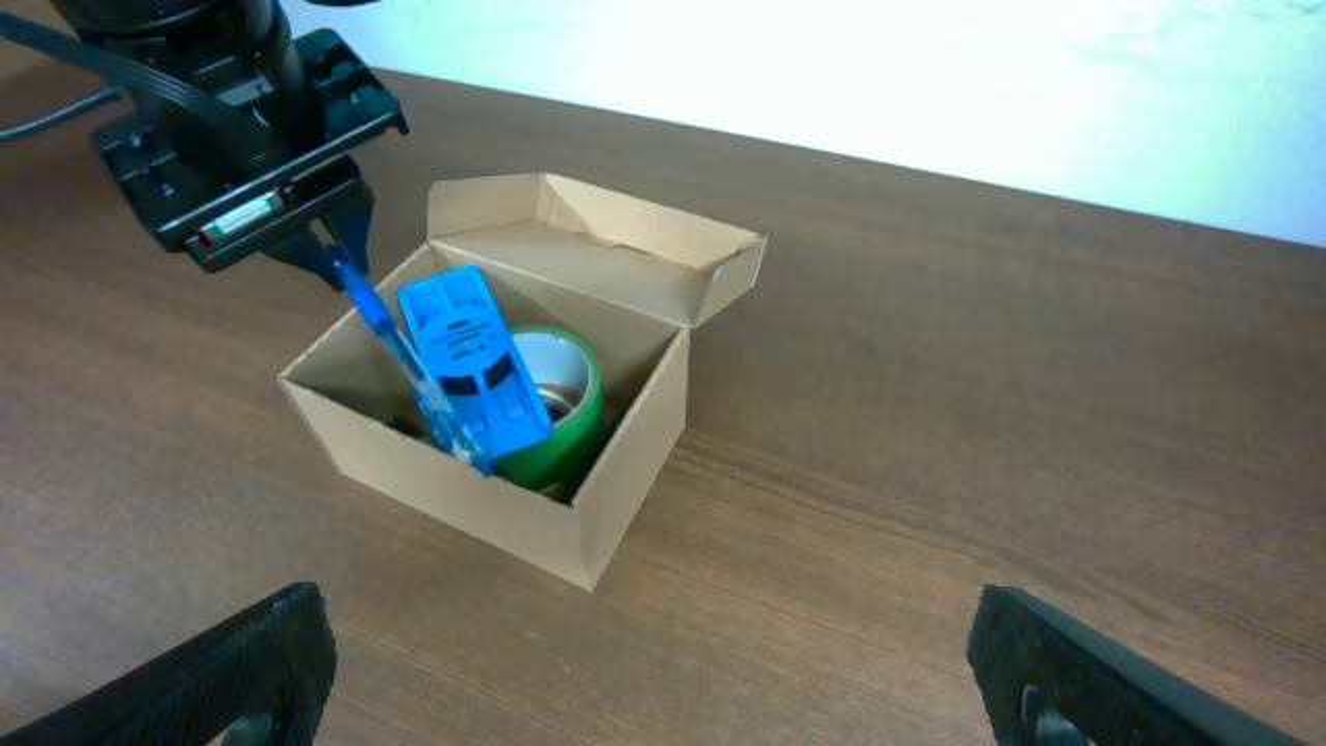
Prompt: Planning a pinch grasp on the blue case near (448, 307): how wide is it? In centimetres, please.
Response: 4.6

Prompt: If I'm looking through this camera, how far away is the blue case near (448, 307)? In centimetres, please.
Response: 41.5

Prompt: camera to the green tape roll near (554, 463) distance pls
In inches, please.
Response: 15.4

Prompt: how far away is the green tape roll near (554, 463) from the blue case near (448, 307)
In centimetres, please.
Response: 11.8

